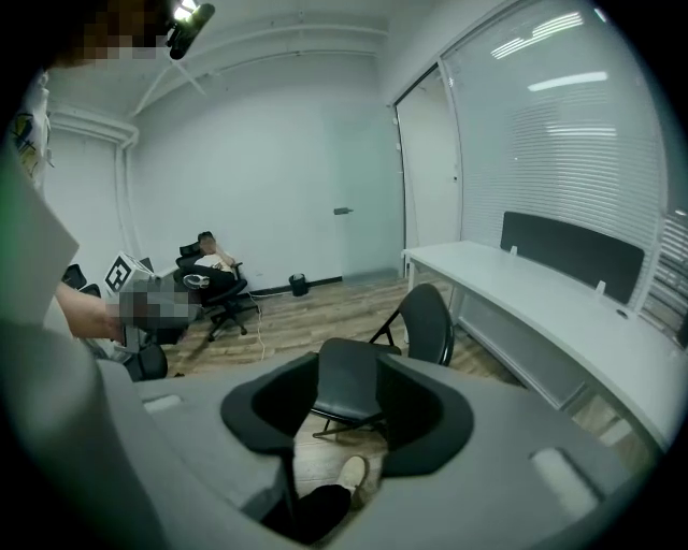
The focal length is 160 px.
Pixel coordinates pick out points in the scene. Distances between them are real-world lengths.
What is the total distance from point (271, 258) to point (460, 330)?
7.433ft

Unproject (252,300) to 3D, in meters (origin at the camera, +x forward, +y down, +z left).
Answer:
(2.032, 0.368, 1.276)

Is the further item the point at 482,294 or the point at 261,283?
the point at 261,283

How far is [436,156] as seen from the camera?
196.7cm

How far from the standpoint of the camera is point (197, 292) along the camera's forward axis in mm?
1150

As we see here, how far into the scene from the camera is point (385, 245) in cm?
206.0

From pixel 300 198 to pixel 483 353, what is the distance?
2354 mm

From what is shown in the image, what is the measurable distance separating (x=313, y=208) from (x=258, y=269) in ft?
3.594

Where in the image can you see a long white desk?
(505,280)

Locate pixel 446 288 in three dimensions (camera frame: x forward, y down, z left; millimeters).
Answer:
(1851, 190, -1285)

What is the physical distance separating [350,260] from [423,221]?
1305 millimetres

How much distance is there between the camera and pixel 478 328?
106.3cm

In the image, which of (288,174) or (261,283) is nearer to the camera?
(288,174)

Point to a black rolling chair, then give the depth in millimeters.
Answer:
(220,295), 1315 millimeters

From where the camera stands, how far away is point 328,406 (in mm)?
499

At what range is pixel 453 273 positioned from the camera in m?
0.606

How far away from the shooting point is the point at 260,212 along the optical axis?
1.793m

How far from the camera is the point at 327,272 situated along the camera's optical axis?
7.140ft

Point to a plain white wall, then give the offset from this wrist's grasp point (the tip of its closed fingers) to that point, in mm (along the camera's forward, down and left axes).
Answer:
[259, 182], offset (1553, -1150, 1017)

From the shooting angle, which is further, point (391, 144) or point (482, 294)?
point (391, 144)
